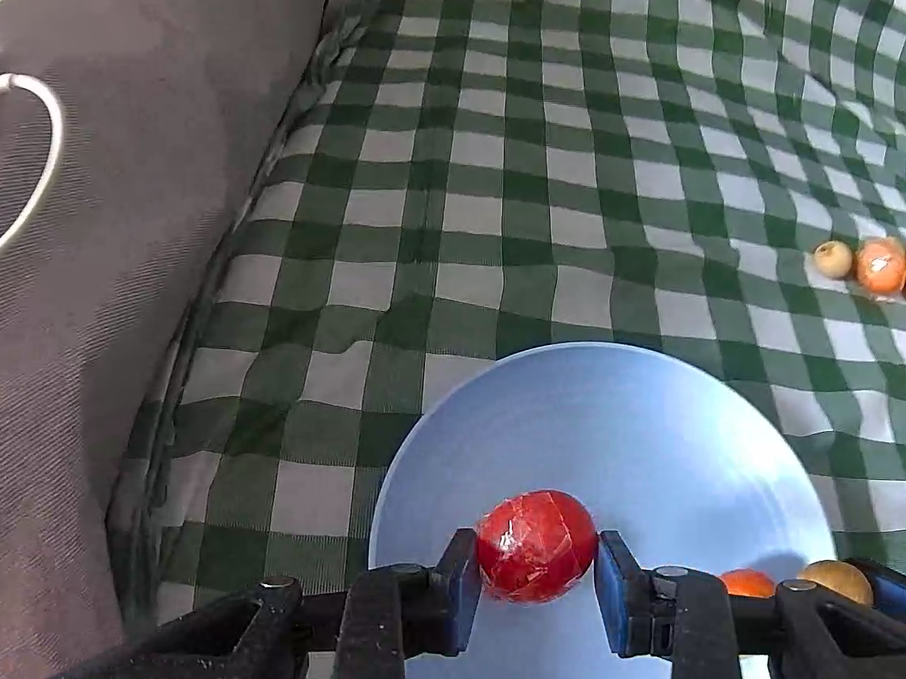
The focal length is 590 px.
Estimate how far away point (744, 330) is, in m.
0.321
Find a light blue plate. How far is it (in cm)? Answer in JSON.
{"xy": [669, 461], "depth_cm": 26.1}
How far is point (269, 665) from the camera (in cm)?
6.9
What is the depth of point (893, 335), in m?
0.350
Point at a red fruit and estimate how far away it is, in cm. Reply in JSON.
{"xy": [538, 543], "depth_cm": 13.1}
